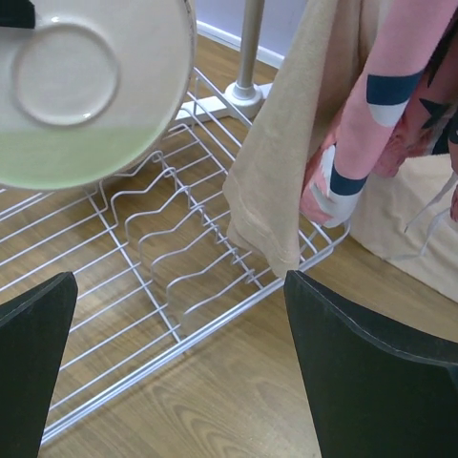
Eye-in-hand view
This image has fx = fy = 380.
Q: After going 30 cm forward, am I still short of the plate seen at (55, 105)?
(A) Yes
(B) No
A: B
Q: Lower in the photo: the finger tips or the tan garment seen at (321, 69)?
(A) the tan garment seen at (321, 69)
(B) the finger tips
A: B
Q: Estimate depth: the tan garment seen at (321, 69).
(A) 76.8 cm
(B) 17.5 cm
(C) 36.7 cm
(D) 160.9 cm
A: B
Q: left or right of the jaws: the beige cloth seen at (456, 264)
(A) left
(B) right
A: B
